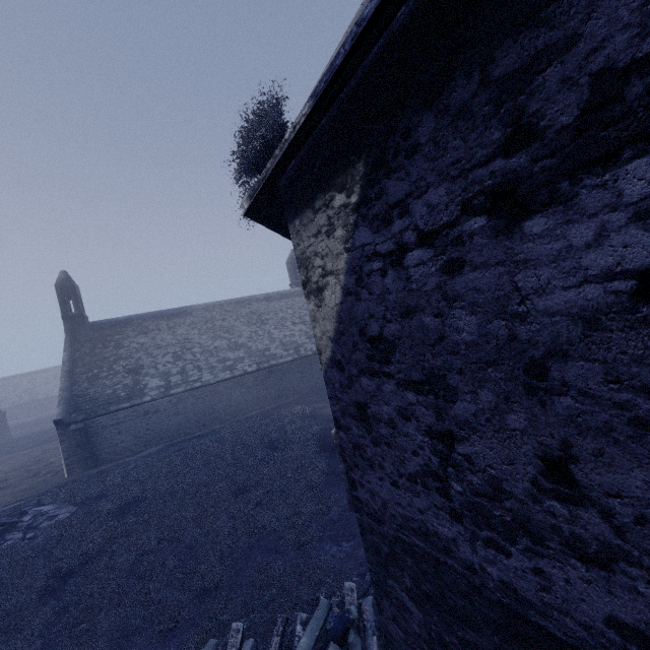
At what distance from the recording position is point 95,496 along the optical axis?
46.2ft

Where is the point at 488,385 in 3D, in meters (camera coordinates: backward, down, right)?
(-2.52, 0.47, 1.27)

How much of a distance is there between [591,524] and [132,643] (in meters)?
8.33

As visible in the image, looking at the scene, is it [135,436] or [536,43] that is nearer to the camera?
[536,43]

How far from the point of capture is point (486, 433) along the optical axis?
262 cm

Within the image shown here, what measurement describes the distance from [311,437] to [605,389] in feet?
46.0

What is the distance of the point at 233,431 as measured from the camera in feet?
59.5

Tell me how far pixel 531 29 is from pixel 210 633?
867 centimetres

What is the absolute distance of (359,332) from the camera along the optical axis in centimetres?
388

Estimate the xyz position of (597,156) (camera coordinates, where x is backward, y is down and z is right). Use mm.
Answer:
(-1689, -874, 1418)

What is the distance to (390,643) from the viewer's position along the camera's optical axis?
4.84m

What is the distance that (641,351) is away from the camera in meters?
1.70

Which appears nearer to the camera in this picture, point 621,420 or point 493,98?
point 621,420

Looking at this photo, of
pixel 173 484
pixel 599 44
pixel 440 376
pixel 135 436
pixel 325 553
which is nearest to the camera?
pixel 599 44

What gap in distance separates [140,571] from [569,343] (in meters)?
10.2

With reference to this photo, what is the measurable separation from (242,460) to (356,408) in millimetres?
10872

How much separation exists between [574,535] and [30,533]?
17.0 meters

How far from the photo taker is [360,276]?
3.63m

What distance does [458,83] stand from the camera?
223 cm

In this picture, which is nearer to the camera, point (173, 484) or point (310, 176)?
point (310, 176)

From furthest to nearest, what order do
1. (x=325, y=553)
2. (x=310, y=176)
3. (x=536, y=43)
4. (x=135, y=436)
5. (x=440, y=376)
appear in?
(x=135, y=436), (x=325, y=553), (x=310, y=176), (x=440, y=376), (x=536, y=43)

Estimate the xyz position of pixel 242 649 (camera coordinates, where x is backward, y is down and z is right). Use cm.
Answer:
(-507, 507, -129)

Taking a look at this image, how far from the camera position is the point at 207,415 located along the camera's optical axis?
21.9 metres
